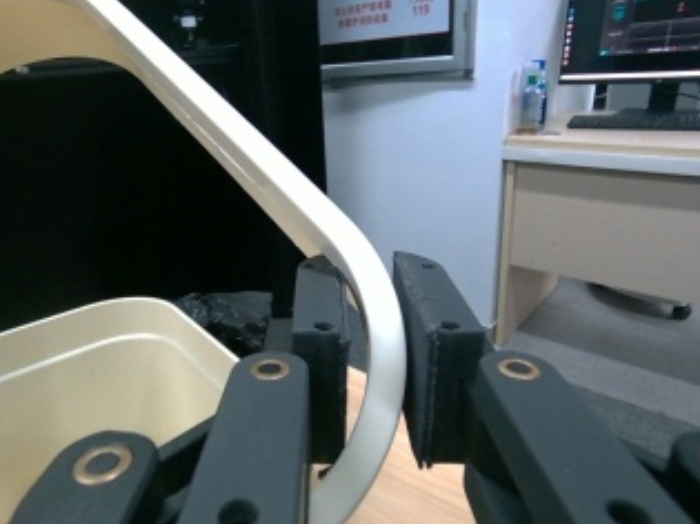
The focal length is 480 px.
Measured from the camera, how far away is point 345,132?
1.821m

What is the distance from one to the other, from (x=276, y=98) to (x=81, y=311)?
4.814ft

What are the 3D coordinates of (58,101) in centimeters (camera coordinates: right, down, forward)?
(-77.8, -43.0, 124.2)

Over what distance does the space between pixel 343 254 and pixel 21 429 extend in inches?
9.56

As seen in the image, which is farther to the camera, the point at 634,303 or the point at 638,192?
the point at 634,303

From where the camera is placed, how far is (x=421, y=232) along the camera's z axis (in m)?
1.765

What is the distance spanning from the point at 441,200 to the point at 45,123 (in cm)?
120.5

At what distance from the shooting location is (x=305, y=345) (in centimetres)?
7.6

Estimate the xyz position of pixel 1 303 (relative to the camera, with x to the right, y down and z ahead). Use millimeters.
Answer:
(-949, 112, 1255)

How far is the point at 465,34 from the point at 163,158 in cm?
99.0

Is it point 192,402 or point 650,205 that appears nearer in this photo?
point 192,402

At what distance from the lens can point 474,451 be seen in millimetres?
76

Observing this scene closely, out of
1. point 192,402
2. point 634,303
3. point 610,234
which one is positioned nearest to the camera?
point 192,402

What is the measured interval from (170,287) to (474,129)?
1.139 metres

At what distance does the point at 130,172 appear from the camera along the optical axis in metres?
1.450

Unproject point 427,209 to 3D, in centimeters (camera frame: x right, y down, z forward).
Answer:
(27.0, -18.3, 171.1)

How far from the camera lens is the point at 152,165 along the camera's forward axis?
1.499 metres

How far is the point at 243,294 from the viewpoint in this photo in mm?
1936

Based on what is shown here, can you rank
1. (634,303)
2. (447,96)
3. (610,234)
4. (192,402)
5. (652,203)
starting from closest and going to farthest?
(192,402)
(652,203)
(610,234)
(447,96)
(634,303)

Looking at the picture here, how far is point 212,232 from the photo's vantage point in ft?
5.702

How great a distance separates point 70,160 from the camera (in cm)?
130.5

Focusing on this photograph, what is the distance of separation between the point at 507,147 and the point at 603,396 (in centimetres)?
79.0

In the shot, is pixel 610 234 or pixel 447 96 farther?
pixel 447 96
